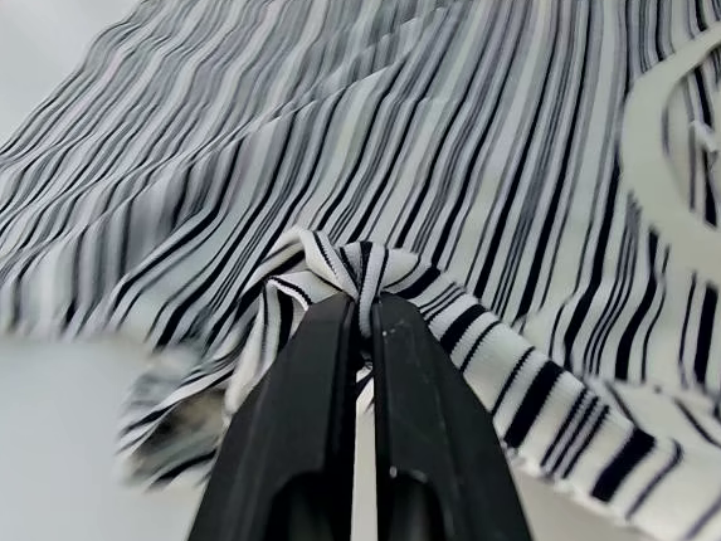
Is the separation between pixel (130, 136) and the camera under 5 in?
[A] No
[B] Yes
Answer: [A] No
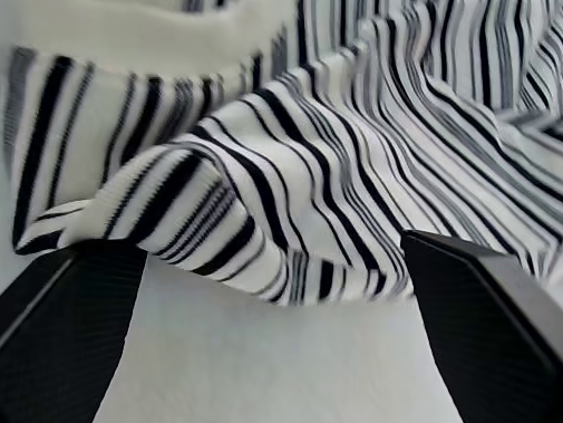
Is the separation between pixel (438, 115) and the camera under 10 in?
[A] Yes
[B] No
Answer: [A] Yes
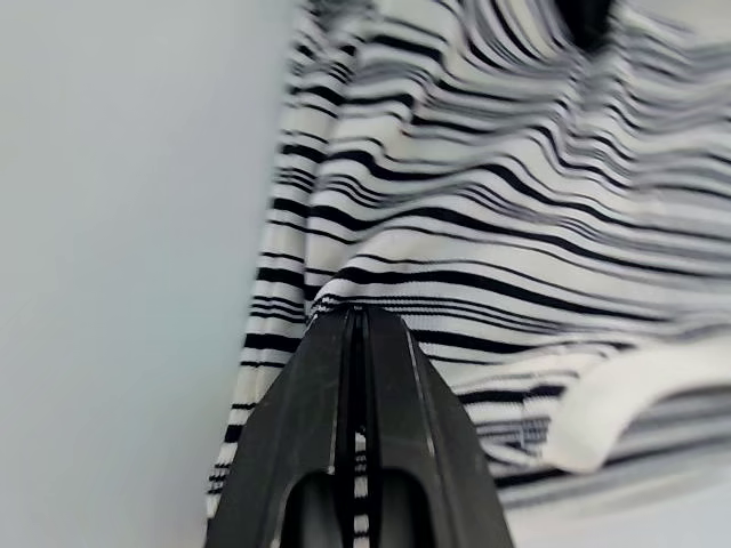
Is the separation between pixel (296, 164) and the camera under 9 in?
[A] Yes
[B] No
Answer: [A] Yes
